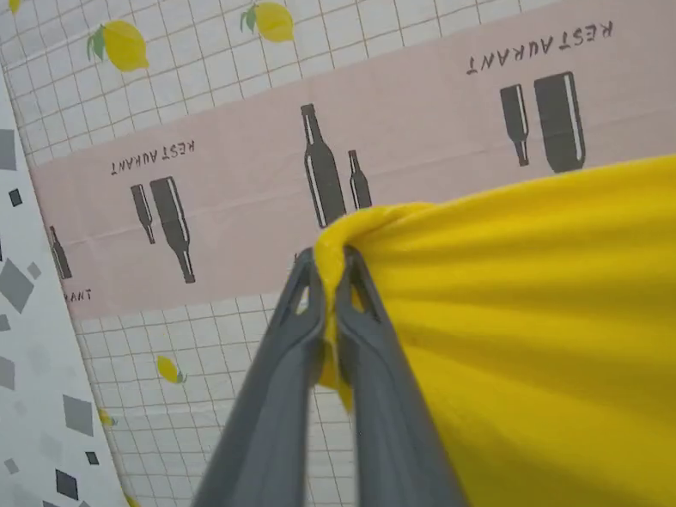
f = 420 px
For the log: distance between point (453, 166) and point (195, 212)?
(A) 0.254 metres
(B) 0.410 metres
(B)
For the log: distance between point (205, 233) and point (671, 73)?
(A) 1.195 metres
(B) 0.678 metres
(C) 0.385 metres
(D) 2.105 metres
(B)
For the log: distance between point (167, 236) and point (487, 55)?
(A) 0.564 metres
(B) 0.824 metres
(A)
